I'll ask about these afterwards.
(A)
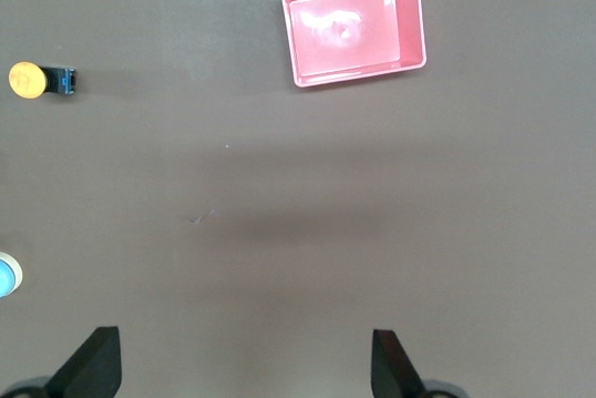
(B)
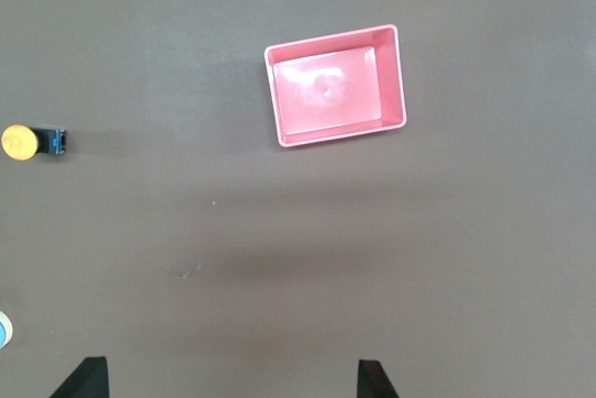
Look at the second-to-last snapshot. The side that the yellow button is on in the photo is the left.
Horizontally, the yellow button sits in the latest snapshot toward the left.
